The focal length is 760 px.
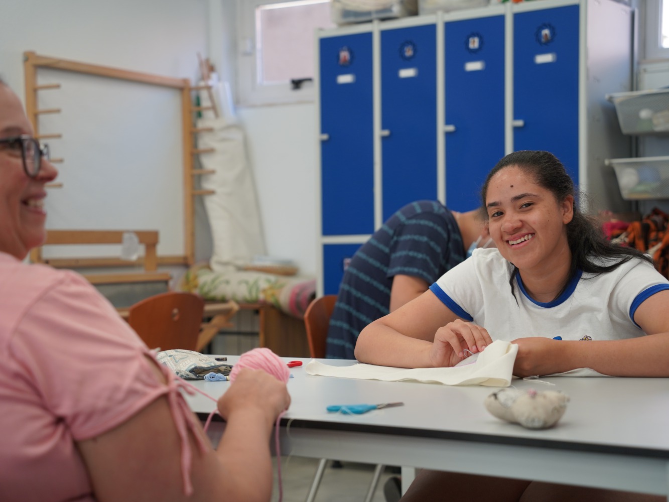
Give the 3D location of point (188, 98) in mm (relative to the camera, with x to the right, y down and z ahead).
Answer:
(-913, -959, 4782)

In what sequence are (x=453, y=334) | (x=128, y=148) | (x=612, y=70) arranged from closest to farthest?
(x=453, y=334) → (x=612, y=70) → (x=128, y=148)

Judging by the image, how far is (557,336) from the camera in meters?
1.60

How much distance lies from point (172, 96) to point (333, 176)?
50.6 inches

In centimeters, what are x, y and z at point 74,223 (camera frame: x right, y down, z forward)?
(-141, -15, 414)

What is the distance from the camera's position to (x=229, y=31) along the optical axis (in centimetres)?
507

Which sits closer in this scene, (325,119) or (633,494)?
(633,494)

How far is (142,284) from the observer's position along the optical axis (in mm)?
3520

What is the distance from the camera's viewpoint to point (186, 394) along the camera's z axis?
1.26 metres

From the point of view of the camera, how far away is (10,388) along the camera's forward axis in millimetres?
719

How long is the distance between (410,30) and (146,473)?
3.47 meters

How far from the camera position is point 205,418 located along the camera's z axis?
1.09 m

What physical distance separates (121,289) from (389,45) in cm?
183

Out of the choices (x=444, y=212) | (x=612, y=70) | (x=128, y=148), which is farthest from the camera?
(x=128, y=148)

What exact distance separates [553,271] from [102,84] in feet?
11.0

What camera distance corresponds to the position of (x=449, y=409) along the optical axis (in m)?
1.07

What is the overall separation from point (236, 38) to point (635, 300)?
4112 millimetres

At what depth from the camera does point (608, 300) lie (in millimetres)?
1568

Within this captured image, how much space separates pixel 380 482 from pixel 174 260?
2015 mm

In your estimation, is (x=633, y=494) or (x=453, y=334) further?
(x=453, y=334)

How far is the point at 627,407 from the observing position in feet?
3.48

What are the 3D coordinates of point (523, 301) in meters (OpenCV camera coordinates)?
(0.42, 0.11, 1.67)

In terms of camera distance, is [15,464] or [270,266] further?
[270,266]
